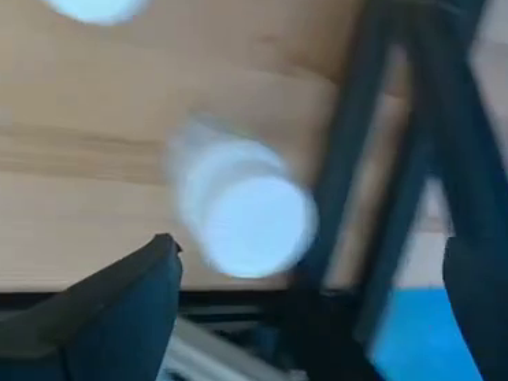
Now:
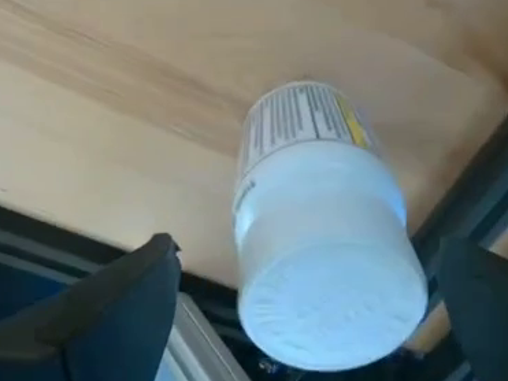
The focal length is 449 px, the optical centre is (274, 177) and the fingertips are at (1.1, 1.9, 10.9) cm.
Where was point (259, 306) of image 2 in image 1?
[218, 244]
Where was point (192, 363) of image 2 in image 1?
[197, 355]
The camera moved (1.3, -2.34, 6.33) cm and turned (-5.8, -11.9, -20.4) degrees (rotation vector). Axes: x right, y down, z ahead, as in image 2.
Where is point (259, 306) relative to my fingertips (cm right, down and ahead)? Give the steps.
Same point in image 1: (218, 244)
Lens distortion: small
With the camera's turn undone = (218, 244) rotated by (5.8, 11.9, 20.4) degrees = (298, 192)
Disparity in y = 192 - 306 = -114 px
Pixels from centre = 192 - 177 = 15 px
Depth = (focal length · move down - pixels from centre · move ahead) / disparity = (449 · (-2.34) - 15 · 6.33) / (-114) = (-1050.66 - 94.95) / (-114) = -1145.61 / (-114) = 10.0 cm
Right of the camera = (x - centre x) · depth / focal length = (259 - 274) · 10.0 / 449 = -0.3 cm
Down from the camera = (y - centre y) · depth / focal length = (306 - 177) · 10.0 / 449 = 2.9 cm
Offset = (right, down, depth) - fingertips = (-0.3, 2.9, 10.0) - (1.1, 1.9, 10.9) = (-1.4, 1.0, -0.9) cm
Between the fingers? yes
